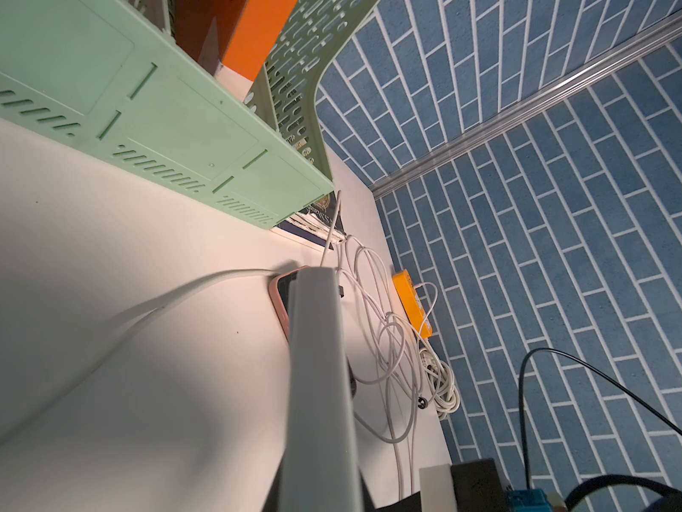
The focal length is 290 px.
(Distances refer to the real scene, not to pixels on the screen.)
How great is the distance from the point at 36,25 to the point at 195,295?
142mm

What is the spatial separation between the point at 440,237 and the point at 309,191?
55.5 centimetres

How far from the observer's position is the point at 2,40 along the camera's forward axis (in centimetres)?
10.7

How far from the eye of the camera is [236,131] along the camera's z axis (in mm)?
178

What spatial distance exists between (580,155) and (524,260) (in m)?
0.22

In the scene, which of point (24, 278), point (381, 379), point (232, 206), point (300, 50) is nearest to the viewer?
point (24, 278)

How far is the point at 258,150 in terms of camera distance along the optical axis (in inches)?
7.77

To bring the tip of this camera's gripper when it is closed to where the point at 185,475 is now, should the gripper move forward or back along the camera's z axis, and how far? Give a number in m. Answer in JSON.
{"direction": "forward", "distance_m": 0.054}

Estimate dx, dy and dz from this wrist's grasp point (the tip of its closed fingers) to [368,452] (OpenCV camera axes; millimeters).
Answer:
(39, 155, 227)

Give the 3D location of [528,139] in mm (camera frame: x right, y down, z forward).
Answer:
(408, -236, 681)

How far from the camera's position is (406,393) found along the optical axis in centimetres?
48.8

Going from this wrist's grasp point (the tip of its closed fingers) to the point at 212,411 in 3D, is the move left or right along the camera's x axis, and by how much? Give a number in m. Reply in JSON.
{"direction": "left", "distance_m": 0.076}

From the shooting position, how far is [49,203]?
13.7 cm

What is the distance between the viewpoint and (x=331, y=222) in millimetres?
354

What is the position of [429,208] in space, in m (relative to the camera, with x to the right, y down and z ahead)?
(0.222, -0.110, 0.760)

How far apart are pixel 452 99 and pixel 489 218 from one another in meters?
0.26

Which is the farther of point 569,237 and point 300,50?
point 569,237

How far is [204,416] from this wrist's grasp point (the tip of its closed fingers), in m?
0.12

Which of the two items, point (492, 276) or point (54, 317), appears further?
point (492, 276)

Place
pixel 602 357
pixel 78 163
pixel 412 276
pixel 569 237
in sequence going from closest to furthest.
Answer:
pixel 78 163
pixel 602 357
pixel 569 237
pixel 412 276

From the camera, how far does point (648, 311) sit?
551 mm

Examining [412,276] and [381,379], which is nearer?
[381,379]

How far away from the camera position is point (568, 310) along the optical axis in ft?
1.97

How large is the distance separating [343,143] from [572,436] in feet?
2.32

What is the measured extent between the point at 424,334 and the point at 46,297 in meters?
0.65

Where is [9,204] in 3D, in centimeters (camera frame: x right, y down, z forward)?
(-15.6, -2.3, 12.3)

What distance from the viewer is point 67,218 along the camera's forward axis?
14.2cm
